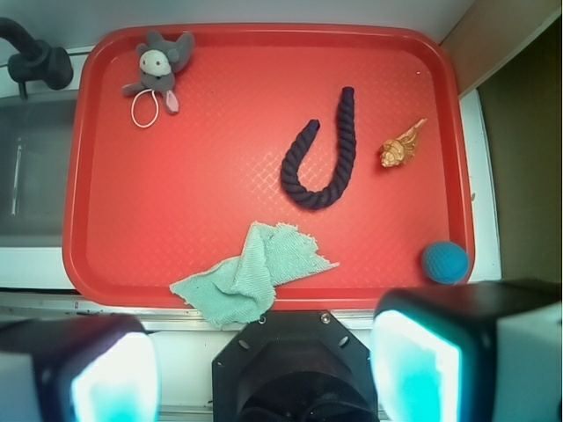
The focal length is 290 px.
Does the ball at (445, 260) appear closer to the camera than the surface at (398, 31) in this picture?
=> yes
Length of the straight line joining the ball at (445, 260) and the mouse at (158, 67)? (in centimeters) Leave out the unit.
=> 35
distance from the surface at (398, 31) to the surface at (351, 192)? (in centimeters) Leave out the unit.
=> 20
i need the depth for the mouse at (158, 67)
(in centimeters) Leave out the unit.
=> 30
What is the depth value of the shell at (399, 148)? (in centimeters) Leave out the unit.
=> 29
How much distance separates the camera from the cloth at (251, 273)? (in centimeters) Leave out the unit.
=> 28
